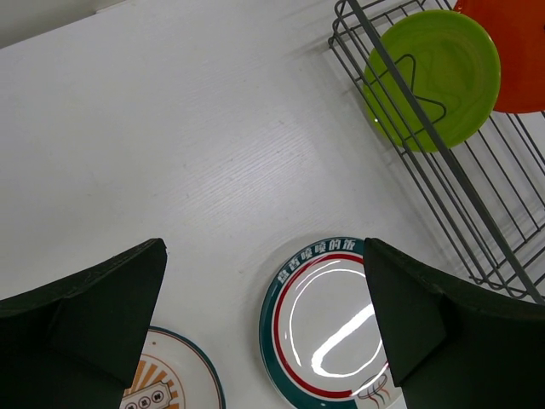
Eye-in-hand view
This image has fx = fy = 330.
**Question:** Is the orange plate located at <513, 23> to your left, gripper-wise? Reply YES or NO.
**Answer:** NO.

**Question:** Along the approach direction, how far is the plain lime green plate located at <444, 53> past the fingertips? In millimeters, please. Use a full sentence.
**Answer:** Projected onto the approach axis, the distance from the fingertips to the plain lime green plate located at <444, 53> comes to 261 millimeters.

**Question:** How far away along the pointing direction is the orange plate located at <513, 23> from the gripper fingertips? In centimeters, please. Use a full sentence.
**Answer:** Along the tool axis, the orange plate located at <513, 23> sits beyond the tool tip by 25.4 centimeters.

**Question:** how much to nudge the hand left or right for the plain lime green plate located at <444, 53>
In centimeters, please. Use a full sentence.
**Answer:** The side-to-side move that centers the gripper on the plain lime green plate located at <444, 53> is 18.3 centimeters to the right.

